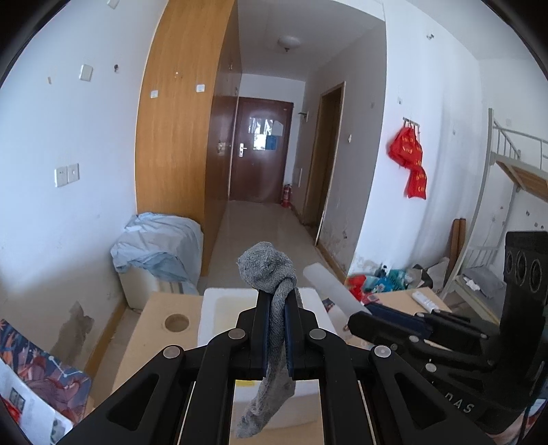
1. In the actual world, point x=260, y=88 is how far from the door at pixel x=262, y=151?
approx. 1.26 metres
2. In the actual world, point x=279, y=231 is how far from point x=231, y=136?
approx. 1.75 metres
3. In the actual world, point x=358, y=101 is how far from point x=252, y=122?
approx. 2.39 metres
